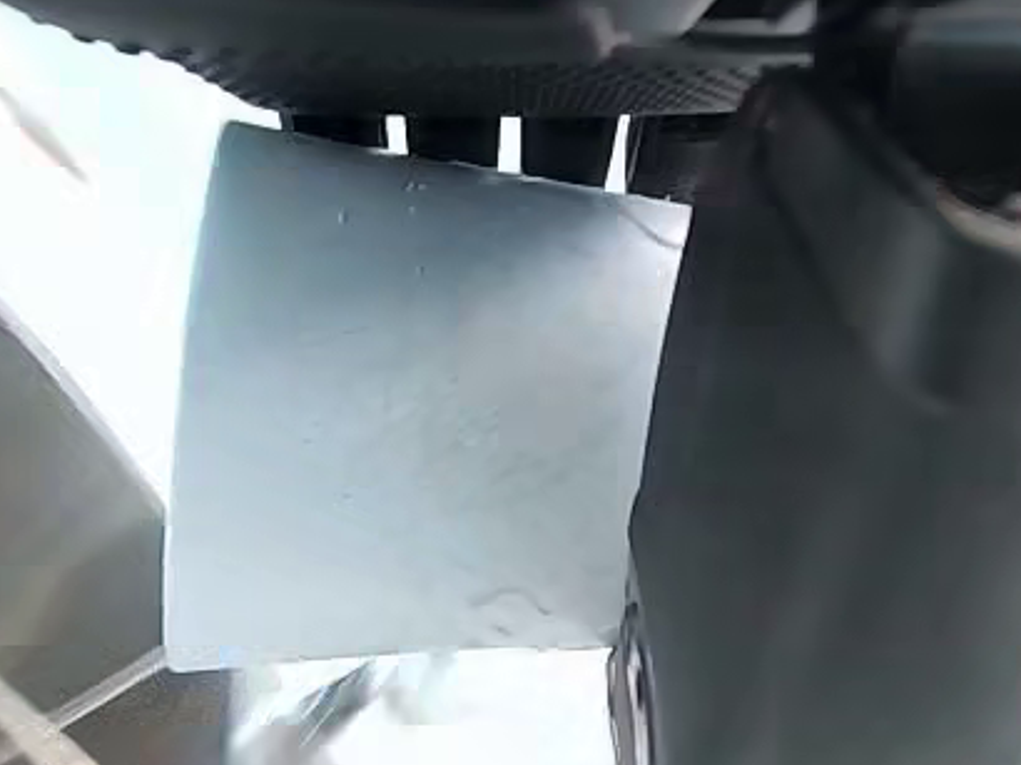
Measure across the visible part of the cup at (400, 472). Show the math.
Real span ≈ 5.8 cm
Endpoints: (369, 653), (454, 164)
Span in pixels = √((454 - 369)² + (653 - 164)²) = 496 px
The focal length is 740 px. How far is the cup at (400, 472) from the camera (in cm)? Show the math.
Distance from the camera = focal length · real span / span in pixels = 740 · 5.8 / 496 = 8.7 cm
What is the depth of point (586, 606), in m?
0.09
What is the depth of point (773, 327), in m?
0.05
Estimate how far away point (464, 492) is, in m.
0.08
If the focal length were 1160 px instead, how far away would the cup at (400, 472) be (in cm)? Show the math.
Distance from the camera = focal length · real span / span in pixels = 1160 · 5.8 / 496 = 13.6 cm
